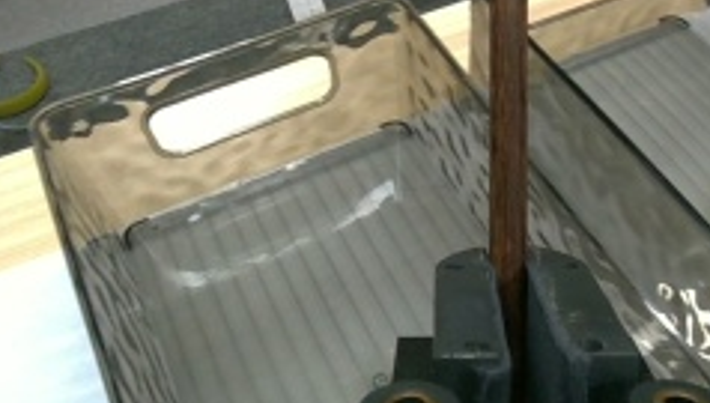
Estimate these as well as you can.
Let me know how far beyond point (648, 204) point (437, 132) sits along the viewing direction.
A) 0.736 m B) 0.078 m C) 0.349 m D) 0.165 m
B

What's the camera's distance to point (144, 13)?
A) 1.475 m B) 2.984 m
A

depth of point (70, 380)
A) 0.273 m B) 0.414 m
A

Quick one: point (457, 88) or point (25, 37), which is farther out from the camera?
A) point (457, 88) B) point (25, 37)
B

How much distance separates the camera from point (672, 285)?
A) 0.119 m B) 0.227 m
B

